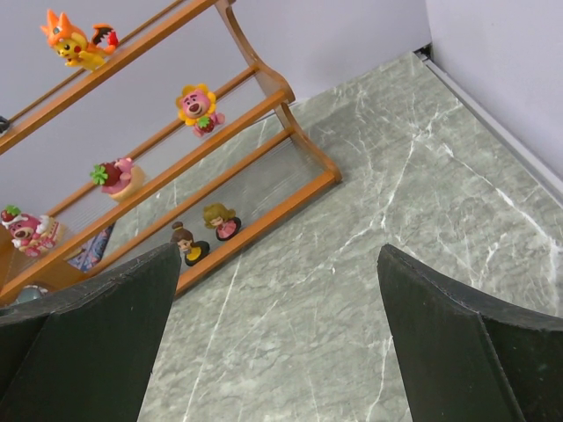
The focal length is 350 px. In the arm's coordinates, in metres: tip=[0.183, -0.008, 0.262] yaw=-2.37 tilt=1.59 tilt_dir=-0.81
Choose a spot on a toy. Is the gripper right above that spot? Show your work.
Toy: pixel (67, 39)
Going straight down, the gripper lands at: (404, 393)
Error right in the image ≈ -0.234 m
Error up in the image ≈ 0.306 m
Image right, in the arm's axes = (cos(yaw), sin(yaw)) = (cos(-2.37), sin(-2.37)) = (-0.717, -0.697)
Image up, in the arm's axes = (-sin(yaw), cos(yaw)) = (0.697, -0.717)
Move = error right × image right + error up × image up = -0.234 × (-0.717, -0.697) + 0.306 × (0.697, -0.717) = (0.381, -0.056) m
Target = tip + move = (0.183, -0.008) + (0.381, -0.056) = (0.564, -0.064) m
Distance to move = √(0.381² + (-0.056)²) = 0.385 m
Lined up (within 0.02 m)? 0.385 ≥ 0.02, so no
